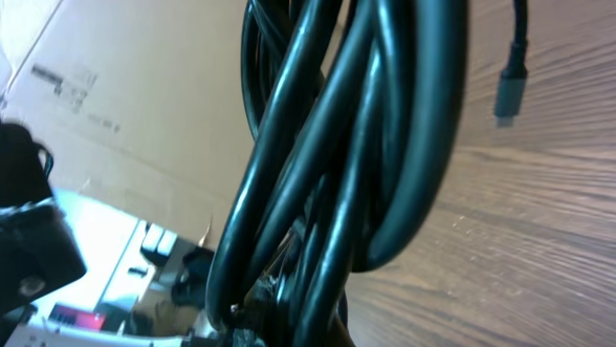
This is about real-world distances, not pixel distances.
How far are the point at (347, 125) and the point at (117, 112) from each other? Tell me briefly.
Answer: The distance is about 93.5 cm.
Where along the depth axis is the point at (325, 148), counting from the camera? Tell me briefly.
Answer: The depth is 7.4 cm.
What depth does the camera see the point at (347, 125) at? Tell me briefly.
Answer: The camera is 7.3 cm from the point at (347, 125).
Compare the depth of the point at (562, 69) and the point at (62, 256). Which is farther? Tell me briefly.
Answer: The point at (562, 69) is more distant.
What is the depth value of the point at (168, 62)? Tell me briefly.
Answer: Roughly 88.7 cm.
what's the real distance the point at (562, 69) to the point at (525, 279)
Tell me briefly.
Answer: Roughly 21.3 cm.
